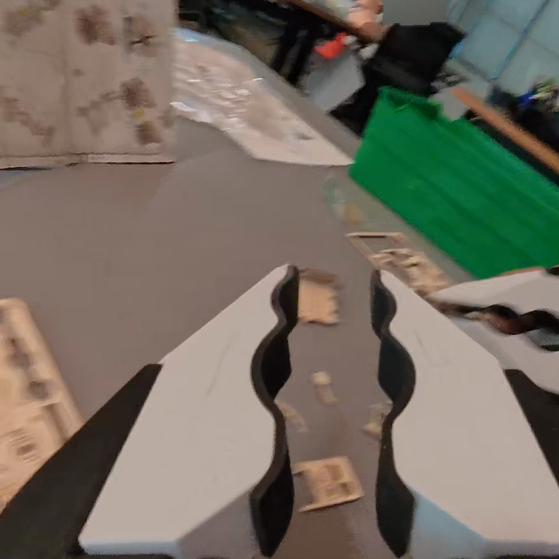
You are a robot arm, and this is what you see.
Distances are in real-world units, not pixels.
* **est. distance point (512, 482) to point (270, 434):** 3.9cm
* **camera-to-point (18, 59) distance:** 28.6cm
* **point (95, 132) vs point (270, 434) farther:** point (95, 132)
* **point-to-point distance point (487, 111)–point (505, 312):** 158.6cm
* **point (95, 132) to point (18, 59) dist:** 6.2cm
* **point (487, 111) range from camera:** 157.1cm
* **farther object (point (512, 482) | point (505, 312)):** point (505, 312)
